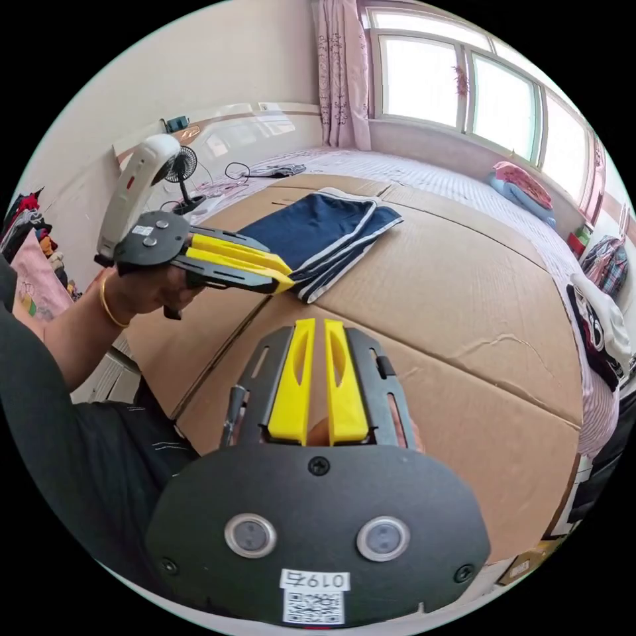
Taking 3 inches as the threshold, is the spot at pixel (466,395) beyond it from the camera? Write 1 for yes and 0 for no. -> 1
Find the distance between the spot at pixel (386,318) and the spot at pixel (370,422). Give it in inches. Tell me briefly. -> About 7.4 inches, straight-line.
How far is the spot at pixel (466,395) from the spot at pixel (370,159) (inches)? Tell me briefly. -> About 67.8 inches apart.
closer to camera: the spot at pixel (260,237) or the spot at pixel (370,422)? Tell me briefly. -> The spot at pixel (370,422) is closest.
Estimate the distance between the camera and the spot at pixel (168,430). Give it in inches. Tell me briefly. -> Close to 6.6 inches.
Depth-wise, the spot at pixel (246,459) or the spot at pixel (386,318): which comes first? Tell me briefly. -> It looks like the spot at pixel (246,459) is nearer.
